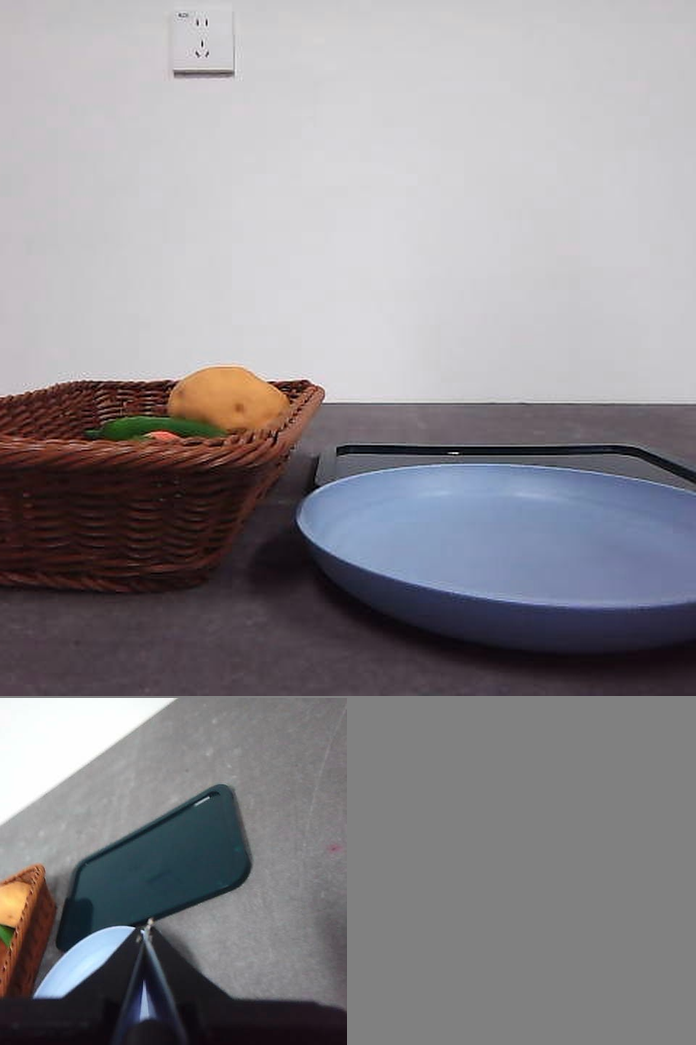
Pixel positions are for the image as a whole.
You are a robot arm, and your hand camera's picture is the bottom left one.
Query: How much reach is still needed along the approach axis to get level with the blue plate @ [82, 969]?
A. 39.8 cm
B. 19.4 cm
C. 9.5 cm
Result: B
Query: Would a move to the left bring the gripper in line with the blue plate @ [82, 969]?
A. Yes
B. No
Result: A
